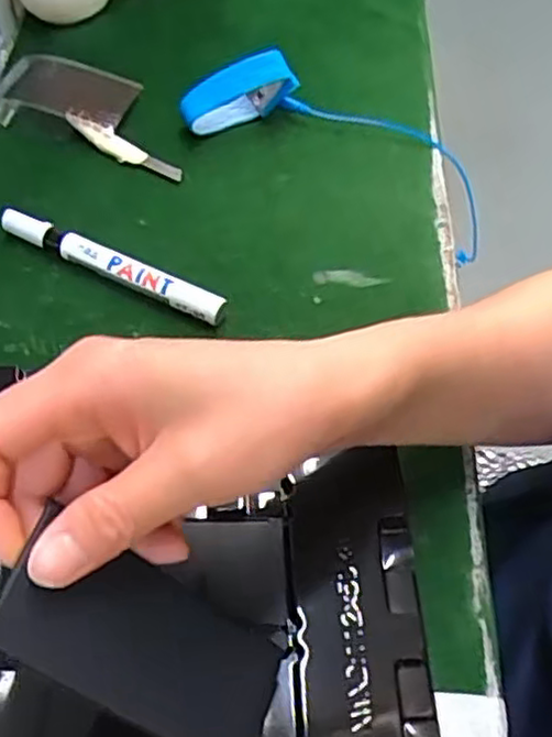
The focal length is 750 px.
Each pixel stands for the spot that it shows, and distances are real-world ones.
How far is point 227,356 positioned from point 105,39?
1.264 ft

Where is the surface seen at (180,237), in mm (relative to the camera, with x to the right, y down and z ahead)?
(-56, -75, 438)

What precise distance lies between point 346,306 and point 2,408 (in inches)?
9.65

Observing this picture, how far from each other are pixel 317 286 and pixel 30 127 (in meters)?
0.215

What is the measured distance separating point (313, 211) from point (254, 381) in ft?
0.813

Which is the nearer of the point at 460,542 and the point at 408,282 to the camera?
the point at 460,542

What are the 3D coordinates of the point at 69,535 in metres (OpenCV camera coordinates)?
(-0.061, 0.050, 0.215)

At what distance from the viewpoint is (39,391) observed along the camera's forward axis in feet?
0.706

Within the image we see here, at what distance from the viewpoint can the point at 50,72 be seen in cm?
50.8

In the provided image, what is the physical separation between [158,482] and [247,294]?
21.3 cm

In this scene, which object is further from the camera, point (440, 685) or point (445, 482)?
point (445, 482)

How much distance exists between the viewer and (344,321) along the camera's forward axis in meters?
0.420

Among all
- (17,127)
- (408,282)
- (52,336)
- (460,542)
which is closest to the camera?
(460,542)

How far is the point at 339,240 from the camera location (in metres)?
0.453

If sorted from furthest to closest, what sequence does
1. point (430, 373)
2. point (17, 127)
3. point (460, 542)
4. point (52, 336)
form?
point (17, 127) → point (52, 336) → point (460, 542) → point (430, 373)

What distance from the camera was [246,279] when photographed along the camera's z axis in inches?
16.71

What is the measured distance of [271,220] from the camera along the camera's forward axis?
1.505 feet

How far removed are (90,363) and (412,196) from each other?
0.307 m

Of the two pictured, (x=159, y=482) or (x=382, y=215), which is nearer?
(x=159, y=482)

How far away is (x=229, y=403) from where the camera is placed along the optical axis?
0.228m

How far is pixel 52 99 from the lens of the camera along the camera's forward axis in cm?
50.7

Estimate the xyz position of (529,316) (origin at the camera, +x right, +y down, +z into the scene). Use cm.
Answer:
(10.7, -2.1, 33.1)

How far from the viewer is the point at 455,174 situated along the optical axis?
50.8 centimetres
